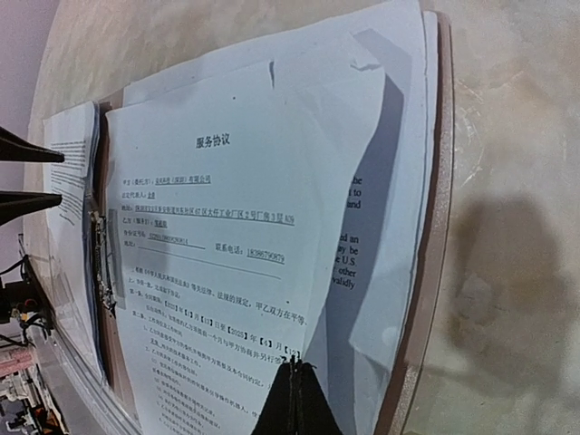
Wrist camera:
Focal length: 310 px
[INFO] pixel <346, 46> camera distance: 115 millimeters
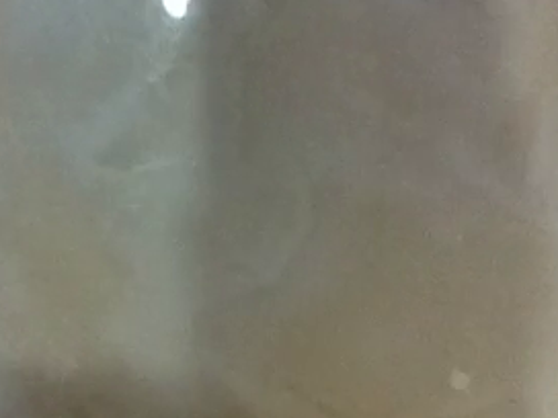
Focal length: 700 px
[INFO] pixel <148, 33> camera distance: 83 millimeters
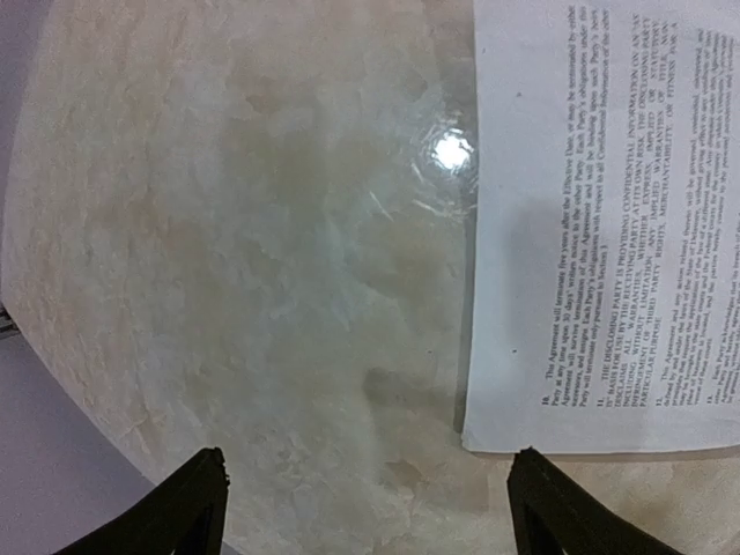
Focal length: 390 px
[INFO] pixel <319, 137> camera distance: 173 millimeters
